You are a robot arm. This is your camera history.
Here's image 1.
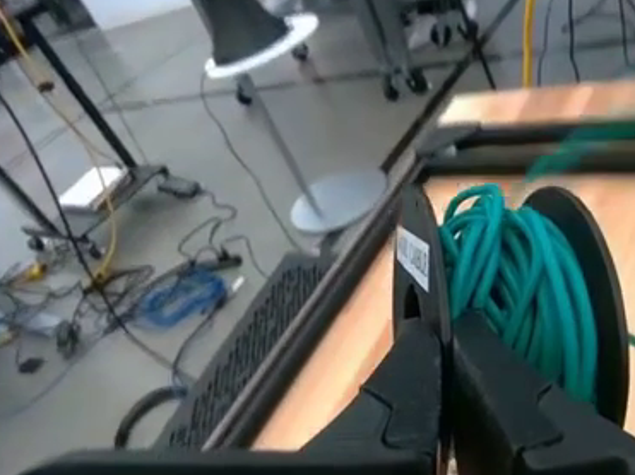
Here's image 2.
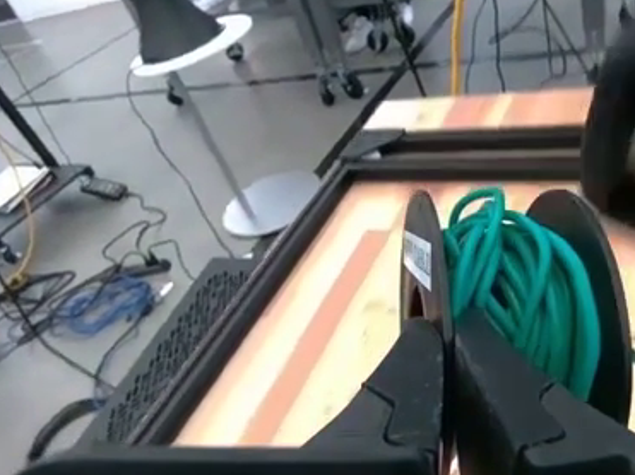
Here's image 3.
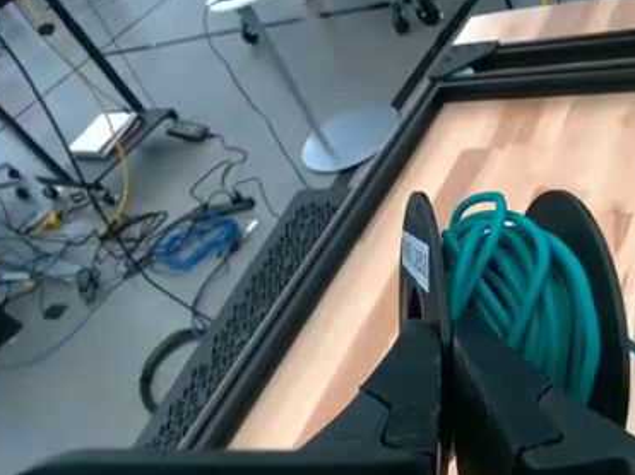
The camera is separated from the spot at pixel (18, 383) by 197 centimetres.
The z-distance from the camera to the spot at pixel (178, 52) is 372 centimetres.
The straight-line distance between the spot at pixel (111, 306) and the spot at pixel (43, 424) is 44 centimetres.
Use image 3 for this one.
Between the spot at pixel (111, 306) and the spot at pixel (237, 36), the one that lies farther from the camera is the spot at pixel (237, 36).
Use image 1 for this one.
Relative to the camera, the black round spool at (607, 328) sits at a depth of 10 centimetres.
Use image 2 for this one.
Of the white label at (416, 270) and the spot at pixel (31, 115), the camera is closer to the white label at (416, 270).
